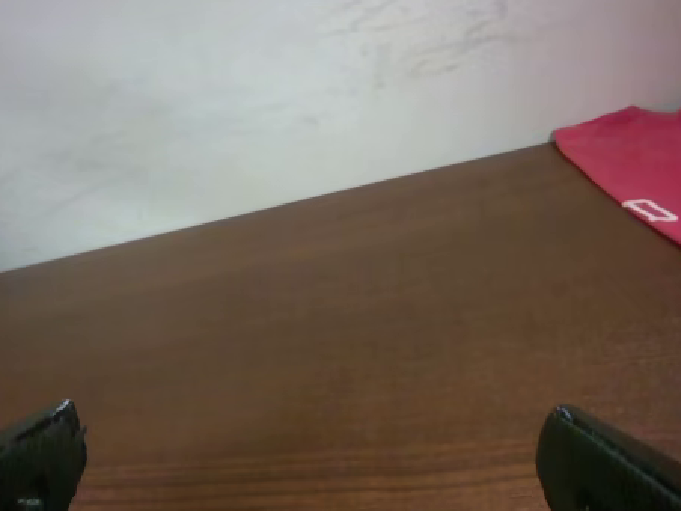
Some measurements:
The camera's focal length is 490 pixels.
Query: quick check: the spot at 140,332 or the spot at 398,362 closer to cam?
Result: The spot at 398,362.
Query: quick check: the spot at 547,184 or the spot at 481,342 closer to cam?
Result: The spot at 481,342.
Query: quick check: the spot at 36,409 or the spot at 415,55 closer to cam?
Result: The spot at 36,409.
Query: Can you tell if the spot at 128,342 is more than 30 in away from the camera?
Result: Nope.
